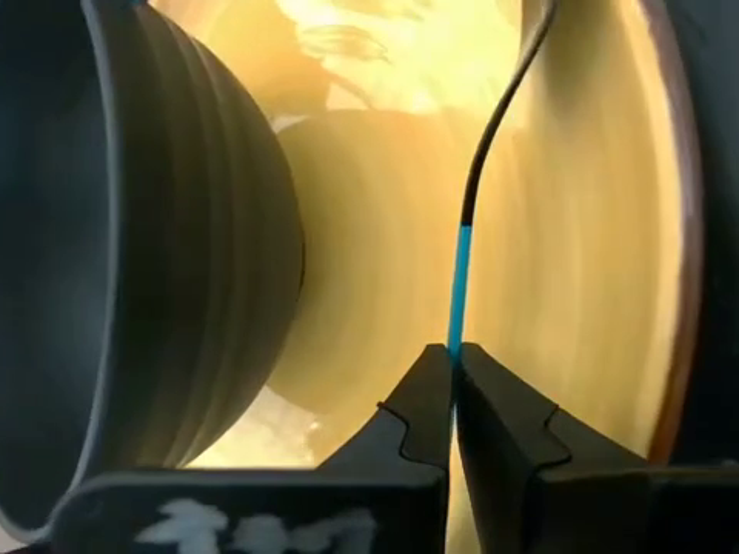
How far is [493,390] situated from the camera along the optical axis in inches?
3.13

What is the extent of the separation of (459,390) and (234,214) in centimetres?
6.8

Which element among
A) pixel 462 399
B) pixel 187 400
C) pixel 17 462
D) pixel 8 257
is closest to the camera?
pixel 462 399

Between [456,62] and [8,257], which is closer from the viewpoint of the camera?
[456,62]

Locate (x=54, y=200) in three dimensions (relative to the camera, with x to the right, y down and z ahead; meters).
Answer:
(-0.110, -0.027, 0.181)

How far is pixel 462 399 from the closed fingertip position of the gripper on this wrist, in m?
0.021

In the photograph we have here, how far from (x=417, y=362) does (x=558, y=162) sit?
0.053 meters

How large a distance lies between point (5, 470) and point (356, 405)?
10.5 cm

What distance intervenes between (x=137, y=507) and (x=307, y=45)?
161mm

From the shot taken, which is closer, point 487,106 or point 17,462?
point 487,106

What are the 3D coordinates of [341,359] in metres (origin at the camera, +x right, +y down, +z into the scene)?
(-0.009, 0.025, 0.155)

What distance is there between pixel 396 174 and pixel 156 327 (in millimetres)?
75

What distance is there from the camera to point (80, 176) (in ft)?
0.583

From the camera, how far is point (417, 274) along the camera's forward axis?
5.33 inches

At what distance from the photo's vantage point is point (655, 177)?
87 mm

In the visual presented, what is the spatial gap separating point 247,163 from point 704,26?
0.351 ft

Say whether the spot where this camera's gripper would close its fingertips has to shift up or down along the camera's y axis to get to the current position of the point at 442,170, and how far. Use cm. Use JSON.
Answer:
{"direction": "up", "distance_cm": 4.7}

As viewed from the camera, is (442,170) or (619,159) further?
(442,170)

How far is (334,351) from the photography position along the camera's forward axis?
6.17 inches

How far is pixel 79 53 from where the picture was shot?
15.2 centimetres

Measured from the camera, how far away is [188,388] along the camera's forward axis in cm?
11.4

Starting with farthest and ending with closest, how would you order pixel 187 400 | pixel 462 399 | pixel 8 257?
pixel 8 257
pixel 187 400
pixel 462 399

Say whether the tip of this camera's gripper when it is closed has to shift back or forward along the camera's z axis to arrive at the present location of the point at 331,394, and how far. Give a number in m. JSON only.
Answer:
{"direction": "forward", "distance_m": 0.050}

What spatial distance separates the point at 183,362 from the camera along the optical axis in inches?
4.36

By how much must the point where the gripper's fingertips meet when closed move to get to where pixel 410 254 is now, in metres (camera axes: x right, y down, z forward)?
(-0.006, -0.025, 0.029)

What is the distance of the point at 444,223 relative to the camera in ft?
0.427

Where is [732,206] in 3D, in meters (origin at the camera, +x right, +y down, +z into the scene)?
(0.073, -0.014, 0.095)
